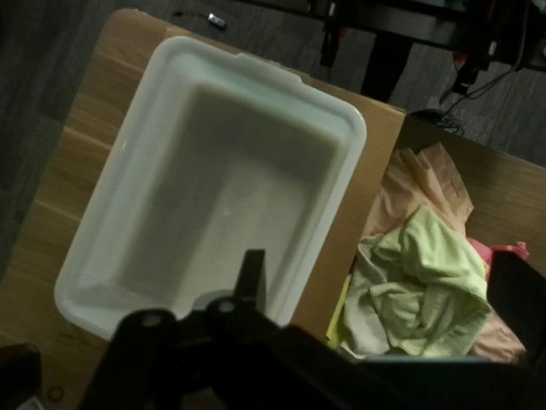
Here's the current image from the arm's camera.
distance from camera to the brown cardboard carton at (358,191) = 22.0 in
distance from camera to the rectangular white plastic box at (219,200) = 22.8 in
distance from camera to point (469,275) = 26.6 in
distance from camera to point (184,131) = 23.1 in
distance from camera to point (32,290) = 35.4 in
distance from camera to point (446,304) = 27.6 in
